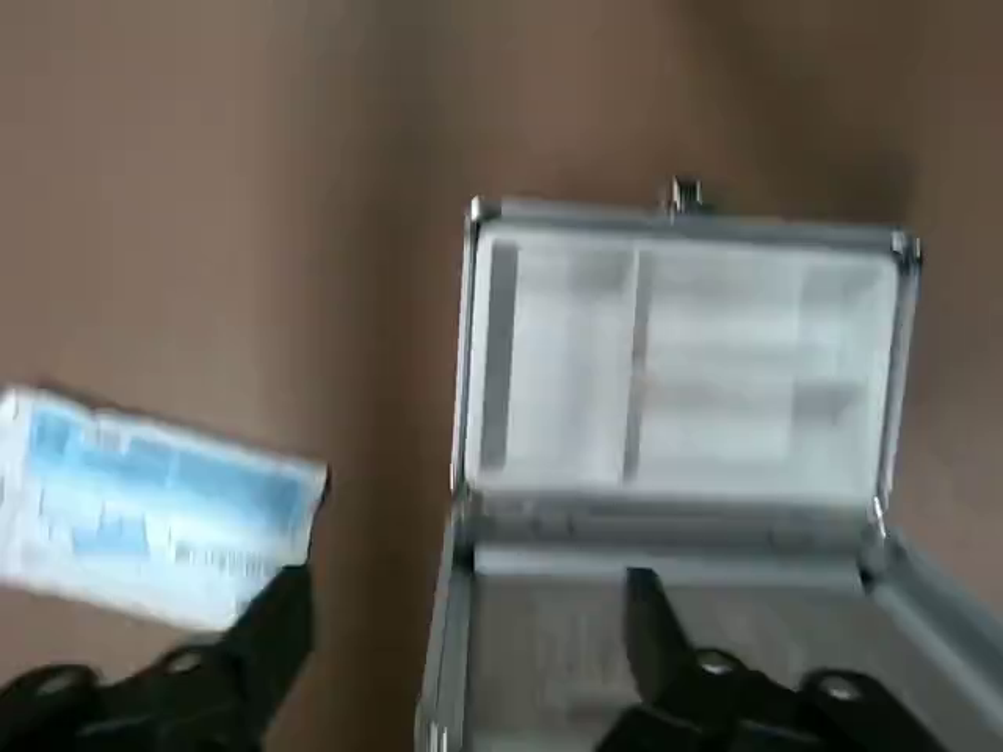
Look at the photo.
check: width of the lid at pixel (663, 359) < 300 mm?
Yes.
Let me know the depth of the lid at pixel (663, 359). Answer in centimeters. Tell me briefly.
The z-distance from the camera to the lid at pixel (663, 359) is 35.2 cm.
